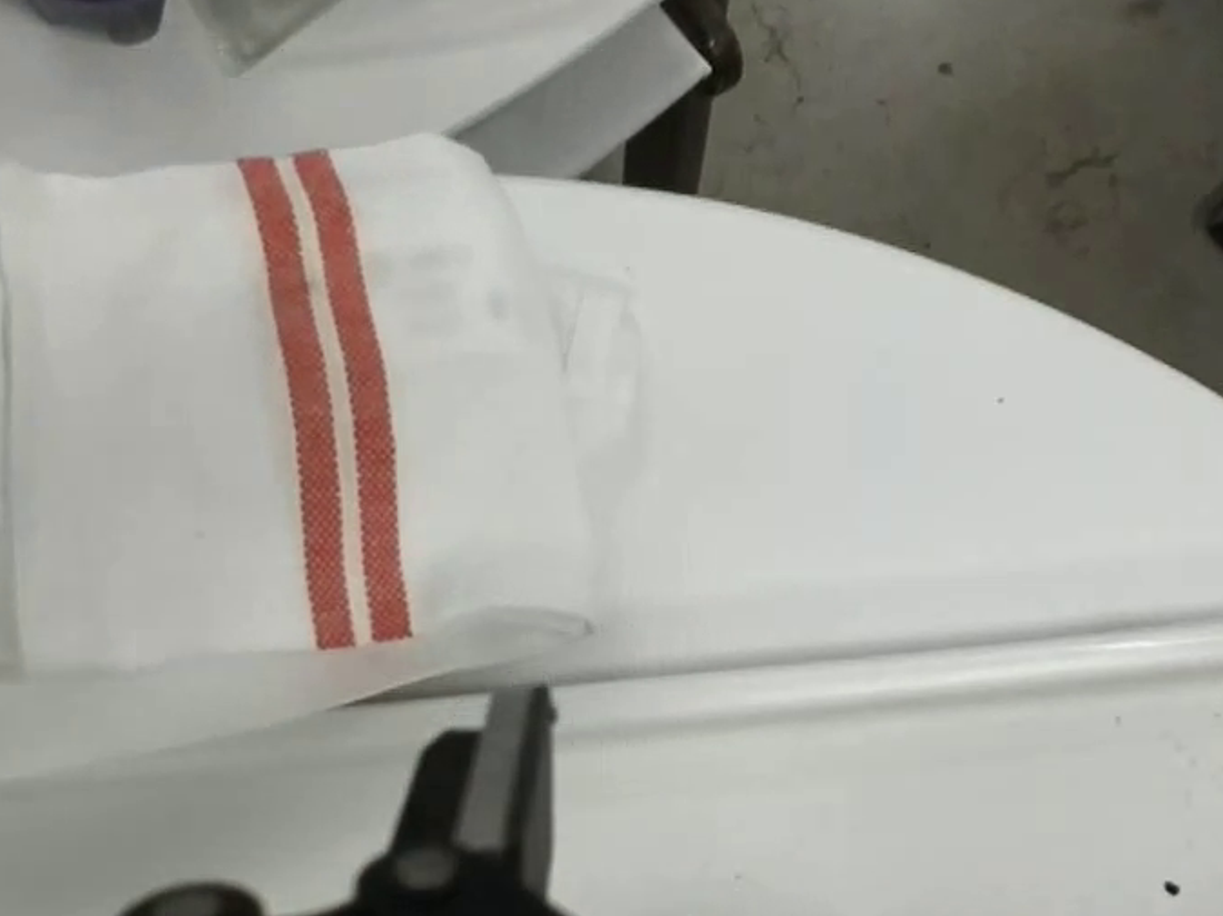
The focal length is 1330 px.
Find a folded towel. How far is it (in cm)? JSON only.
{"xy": [133, 423], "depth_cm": 32.5}
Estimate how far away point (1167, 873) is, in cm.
38.7
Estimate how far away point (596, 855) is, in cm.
36.6
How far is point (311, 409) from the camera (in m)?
0.335
